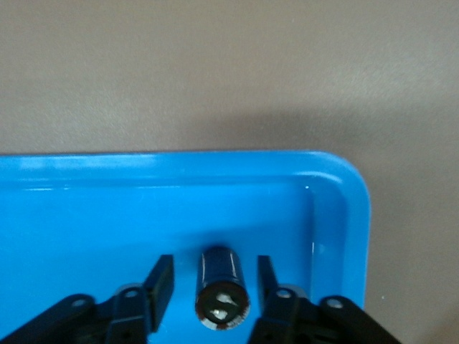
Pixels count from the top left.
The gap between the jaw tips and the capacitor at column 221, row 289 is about 0.02 m.
